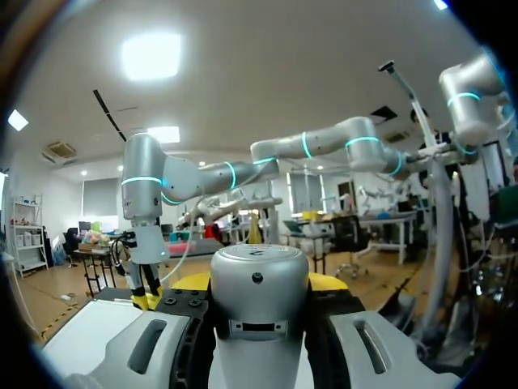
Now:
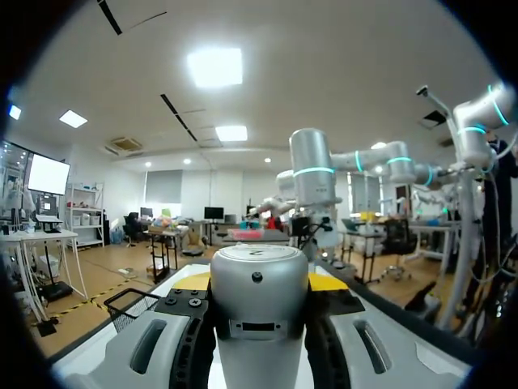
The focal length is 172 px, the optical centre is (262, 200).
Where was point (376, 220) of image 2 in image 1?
[321, 219]
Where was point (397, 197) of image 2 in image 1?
[340, 194]
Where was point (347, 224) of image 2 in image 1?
[290, 225]
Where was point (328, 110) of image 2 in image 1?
[267, 106]
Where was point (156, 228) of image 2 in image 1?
[86, 246]
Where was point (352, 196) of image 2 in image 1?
[292, 196]
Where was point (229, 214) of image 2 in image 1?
[165, 224]
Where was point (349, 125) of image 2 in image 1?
[289, 122]
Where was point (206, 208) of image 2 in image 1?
hidden
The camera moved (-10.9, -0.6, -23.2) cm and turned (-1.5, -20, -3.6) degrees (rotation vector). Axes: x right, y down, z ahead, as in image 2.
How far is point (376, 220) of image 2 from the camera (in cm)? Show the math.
Match in image 1: (321, 219)
Lens distortion: too large to triangulate
Depth by eye ~ 381.5 cm
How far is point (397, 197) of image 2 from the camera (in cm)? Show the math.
Match in image 1: (340, 194)
Lens distortion: too large to triangulate
Depth by eye ~ 439.6 cm
